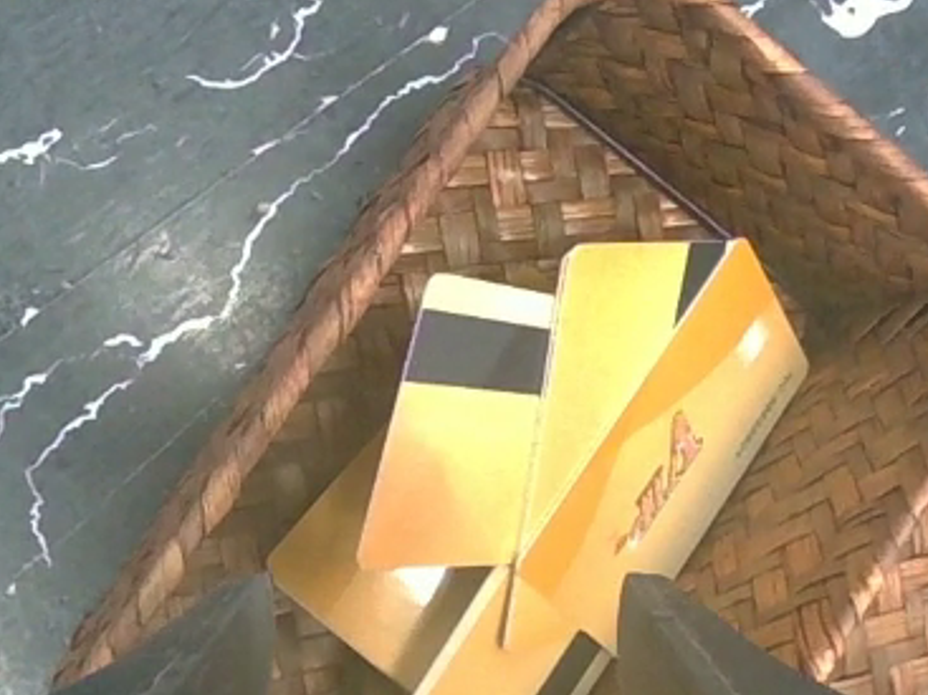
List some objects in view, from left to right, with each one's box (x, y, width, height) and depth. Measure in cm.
- yellow card: [268, 437, 217, 253], 23.0 cm
- yellow card: [357, 275, 194, 294], 20.0 cm
- yellow card: [506, 240, 301, 410], 24.1 cm
- yellow card: [521, 243, 202, 308], 21.0 cm

